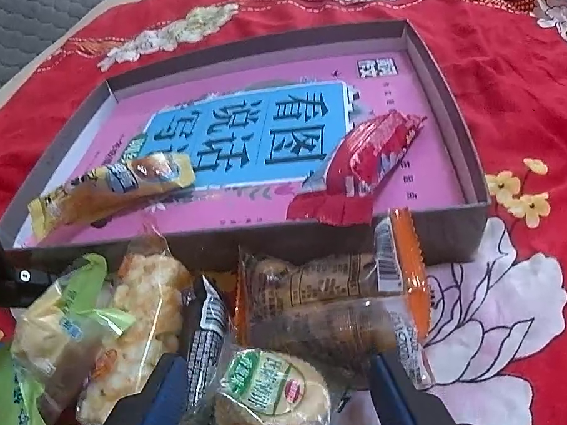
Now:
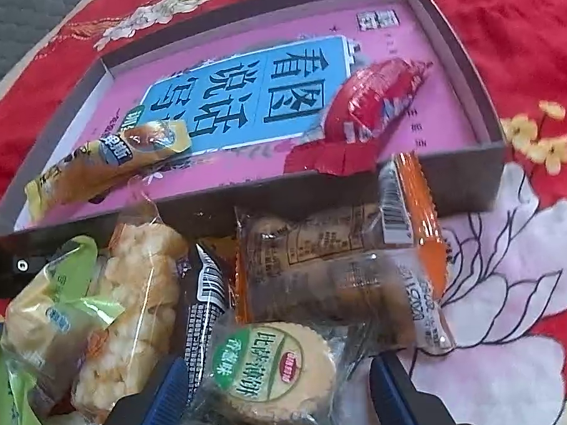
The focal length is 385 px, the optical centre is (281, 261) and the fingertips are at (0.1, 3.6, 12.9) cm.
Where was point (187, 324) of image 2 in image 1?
[190, 349]
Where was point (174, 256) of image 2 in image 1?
[180, 288]
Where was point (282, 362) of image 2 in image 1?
[287, 385]
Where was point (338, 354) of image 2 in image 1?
[332, 388]
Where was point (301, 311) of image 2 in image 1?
[300, 347]
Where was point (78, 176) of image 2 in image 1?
[84, 201]
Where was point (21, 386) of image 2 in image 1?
[30, 393]
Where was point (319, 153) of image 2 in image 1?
[320, 203]
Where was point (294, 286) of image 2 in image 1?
[295, 325]
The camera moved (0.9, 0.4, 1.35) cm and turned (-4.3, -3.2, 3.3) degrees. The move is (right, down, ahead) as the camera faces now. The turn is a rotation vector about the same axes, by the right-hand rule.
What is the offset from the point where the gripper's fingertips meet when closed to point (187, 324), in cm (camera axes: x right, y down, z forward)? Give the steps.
Match in image 1: (190, 349)
Lens distortion: small
With the camera's turn undone = (190, 349) rotated by (4.3, 3.2, -3.3) degrees = (218, 323)
Disparity in x = 218 - 187 = 31 px
Pixels from centre = 218 - 281 = -63 px
Depth = (focal length * move right - pixels from centre * move ahead) / disparity = (385 * 0.9 - (-63) * 1.35) / 31 = (346.5 - (-85.05)) / 31 = 431.55 / 31 = 13.9 cm
Right of the camera ~ -3.5 cm
Down from the camera ~ 2.4 cm
Offset = (right, down, depth) - fingertips = (-3.5, 2.4, 13.9) - (0.1, 3.6, 12.9) = (-3.6, -1.2, 1.0) cm
Between the fingers? maybe
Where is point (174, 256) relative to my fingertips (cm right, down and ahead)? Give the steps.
Match in image 1: (180, 288)
Lens distortion: small
With the camera's turn undone = (180, 288) rotated by (4.3, 3.2, -3.3) degrees = (204, 264)
Disparity in x = 204 - 174 = 30 px
Pixels from centre = 204 - 281 = -77 px
Depth = (focal length * move right - pixels from centre * move ahead) / disparity = (385 * 0.9 - (-77) * 1.35) / 30 = (346.5 - (-103.95)) / 30 = 450.45 / 30 = 15.0 cm
Right of the camera = (x - centre x) * depth / focal length = (174 - 281) * 15.0 / 385 = -4.2 cm
Down from the camera = (y - centre y) * depth / focal length = (256 - 261) * 15.0 / 385 = -0.2 cm
Offset = (right, down, depth) - fingertips = (-4.2, -0.2, 15.0) - (0.1, 3.6, 12.9) = (-4.3, -3.8, 2.1) cm
Between the fingers? no
